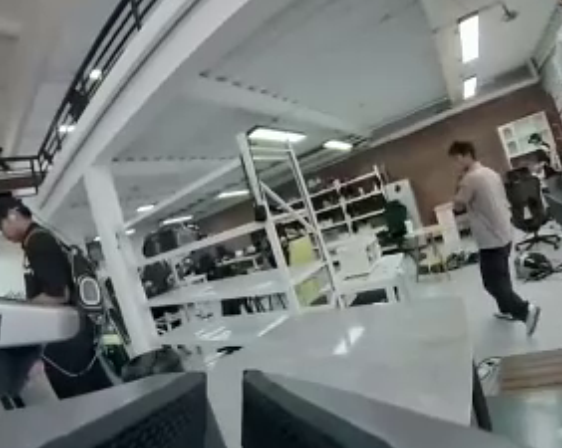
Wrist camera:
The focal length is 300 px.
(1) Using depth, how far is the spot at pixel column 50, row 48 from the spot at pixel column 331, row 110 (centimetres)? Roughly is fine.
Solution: 451 centimetres
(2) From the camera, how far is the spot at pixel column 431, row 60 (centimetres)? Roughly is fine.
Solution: 374 centimetres
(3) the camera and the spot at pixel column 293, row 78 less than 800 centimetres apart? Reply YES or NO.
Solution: YES
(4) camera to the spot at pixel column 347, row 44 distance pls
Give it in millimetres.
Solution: 2835 millimetres
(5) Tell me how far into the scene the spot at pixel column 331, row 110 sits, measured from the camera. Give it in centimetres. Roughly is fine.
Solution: 464 centimetres
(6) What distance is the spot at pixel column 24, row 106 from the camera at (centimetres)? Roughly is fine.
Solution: 422 centimetres
